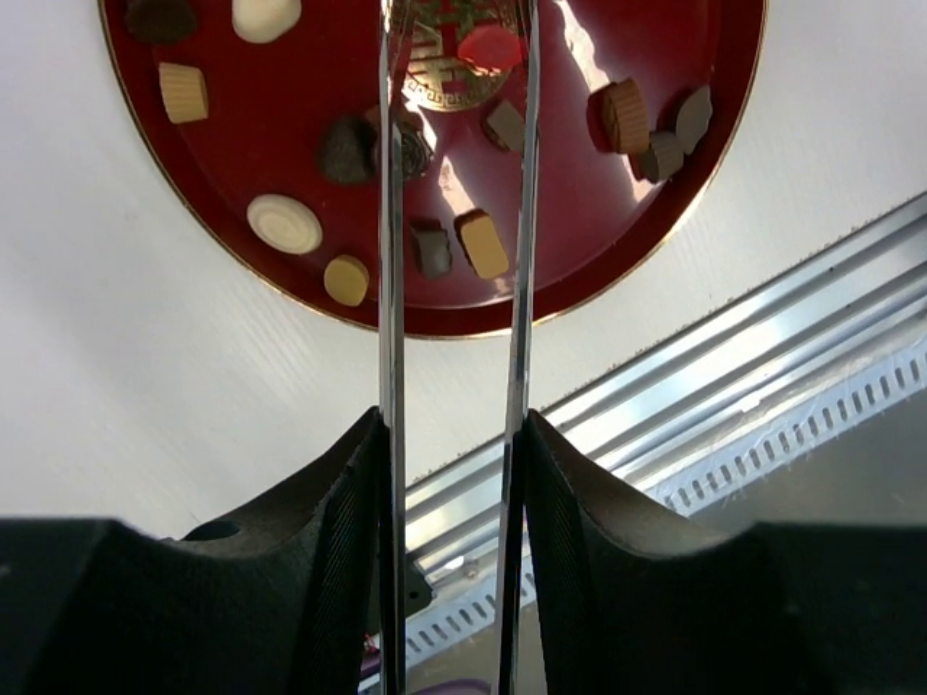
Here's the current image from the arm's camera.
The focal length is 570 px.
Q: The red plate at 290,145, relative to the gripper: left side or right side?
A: left
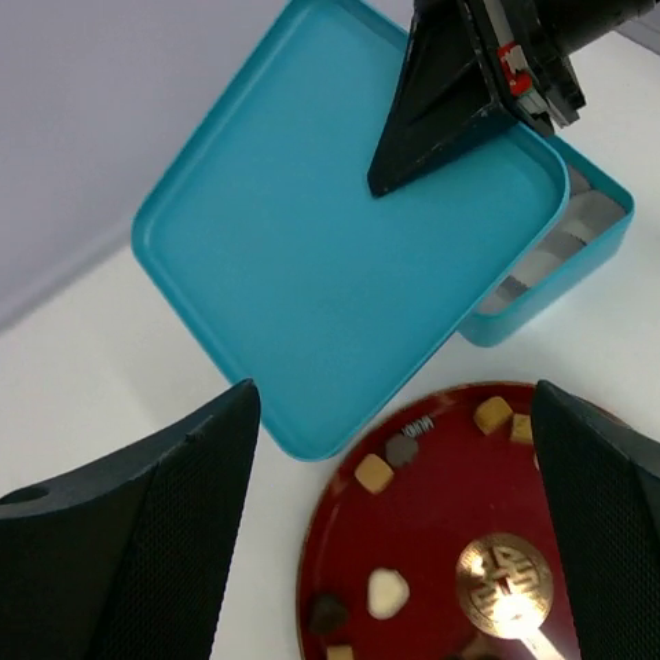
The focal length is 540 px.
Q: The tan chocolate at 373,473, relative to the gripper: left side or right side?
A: left
